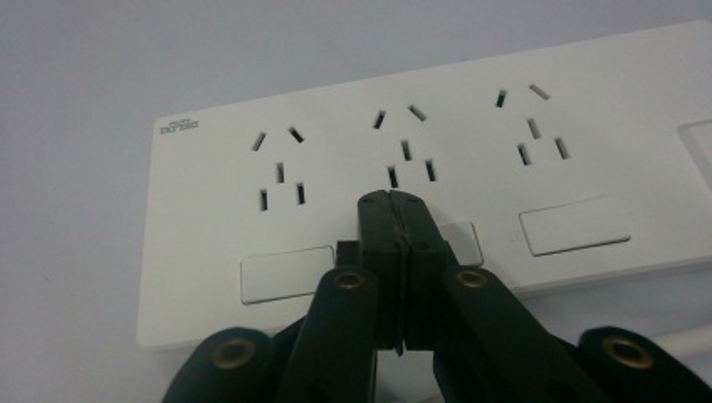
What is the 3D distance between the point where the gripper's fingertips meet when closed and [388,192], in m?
0.011

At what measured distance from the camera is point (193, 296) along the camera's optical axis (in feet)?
0.368

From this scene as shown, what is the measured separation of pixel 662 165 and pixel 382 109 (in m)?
0.092

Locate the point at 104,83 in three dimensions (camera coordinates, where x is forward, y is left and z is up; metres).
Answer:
(0.187, 0.130, 0.061)

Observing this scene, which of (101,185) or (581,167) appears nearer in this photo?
(581,167)

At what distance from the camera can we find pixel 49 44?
0.668 feet

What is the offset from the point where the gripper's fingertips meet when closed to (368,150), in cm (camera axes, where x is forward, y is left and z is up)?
(1.4, 0.4, 2.4)

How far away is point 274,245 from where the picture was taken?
0.116 meters

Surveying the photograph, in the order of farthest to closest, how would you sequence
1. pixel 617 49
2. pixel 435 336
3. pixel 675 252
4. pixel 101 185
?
pixel 101 185, pixel 617 49, pixel 675 252, pixel 435 336

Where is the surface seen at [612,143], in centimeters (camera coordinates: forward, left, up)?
(11.9, -8.4, 1.9)

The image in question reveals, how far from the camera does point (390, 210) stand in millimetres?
90

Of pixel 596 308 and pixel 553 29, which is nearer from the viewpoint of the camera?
pixel 596 308

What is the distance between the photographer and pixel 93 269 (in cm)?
14.6

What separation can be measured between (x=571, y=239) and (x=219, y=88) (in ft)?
0.533

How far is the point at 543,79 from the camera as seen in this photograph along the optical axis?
0.132m

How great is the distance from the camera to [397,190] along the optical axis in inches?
4.70

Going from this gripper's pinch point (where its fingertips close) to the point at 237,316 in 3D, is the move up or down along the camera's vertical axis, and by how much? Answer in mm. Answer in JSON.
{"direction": "down", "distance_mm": 28}

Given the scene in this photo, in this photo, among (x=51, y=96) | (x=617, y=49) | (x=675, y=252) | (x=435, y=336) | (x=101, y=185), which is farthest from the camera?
(x=51, y=96)

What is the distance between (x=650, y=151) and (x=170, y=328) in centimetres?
16.0

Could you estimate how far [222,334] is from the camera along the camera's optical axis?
0.203 feet

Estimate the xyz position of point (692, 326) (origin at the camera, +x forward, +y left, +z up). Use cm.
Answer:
(11.7, -10.8, -4.0)

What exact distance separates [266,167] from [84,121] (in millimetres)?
116

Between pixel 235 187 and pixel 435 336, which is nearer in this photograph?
pixel 435 336

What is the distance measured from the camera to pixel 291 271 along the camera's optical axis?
4.39 inches

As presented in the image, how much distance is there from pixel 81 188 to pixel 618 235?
0.208 meters

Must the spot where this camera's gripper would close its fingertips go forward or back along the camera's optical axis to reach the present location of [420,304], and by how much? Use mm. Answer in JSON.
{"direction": "back", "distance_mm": 37}

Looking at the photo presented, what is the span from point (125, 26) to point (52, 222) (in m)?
0.118
